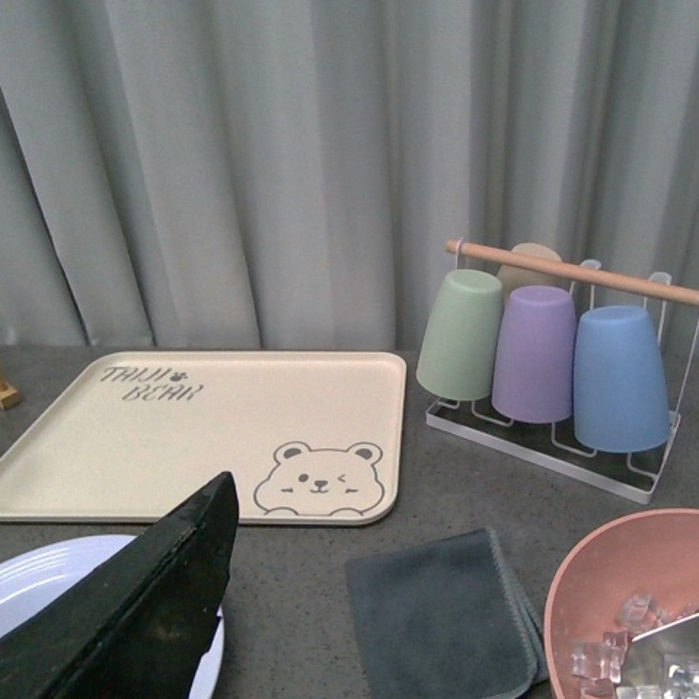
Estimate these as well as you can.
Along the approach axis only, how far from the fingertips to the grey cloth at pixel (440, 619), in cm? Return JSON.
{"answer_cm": 17.8}
